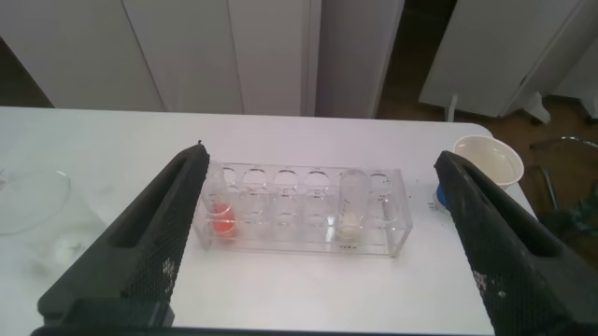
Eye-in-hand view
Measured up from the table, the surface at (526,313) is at 10.6 inches.
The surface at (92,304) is 11.1 inches above the table.
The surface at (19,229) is 3.8 inches above the table.
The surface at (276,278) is 0.0 inches above the table.
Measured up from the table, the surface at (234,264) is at 0.0 inches.
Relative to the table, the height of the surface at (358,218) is 2.2 inches.
